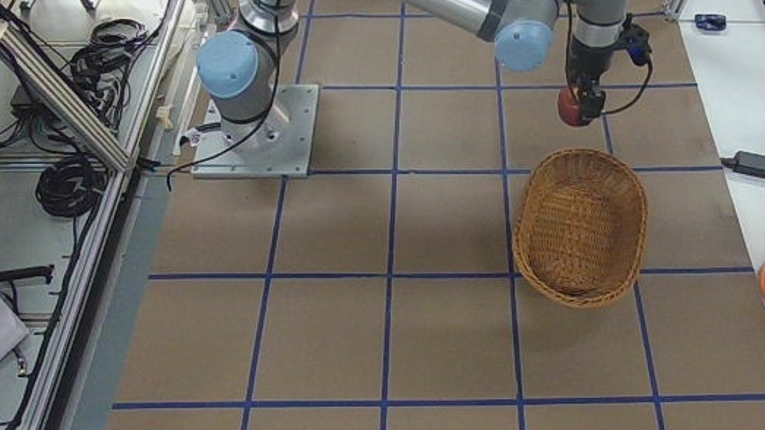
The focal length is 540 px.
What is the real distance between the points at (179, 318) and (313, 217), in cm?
31.5
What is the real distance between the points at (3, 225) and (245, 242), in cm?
134.6
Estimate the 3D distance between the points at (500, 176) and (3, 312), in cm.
160.0
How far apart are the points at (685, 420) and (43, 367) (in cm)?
177.3
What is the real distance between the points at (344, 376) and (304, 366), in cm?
7.5
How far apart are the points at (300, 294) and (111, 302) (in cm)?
123.0
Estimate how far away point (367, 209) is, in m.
1.140
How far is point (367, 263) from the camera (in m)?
1.079
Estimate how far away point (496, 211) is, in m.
1.131
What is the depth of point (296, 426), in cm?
92.9
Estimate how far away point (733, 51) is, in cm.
145.5
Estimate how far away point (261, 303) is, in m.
1.036
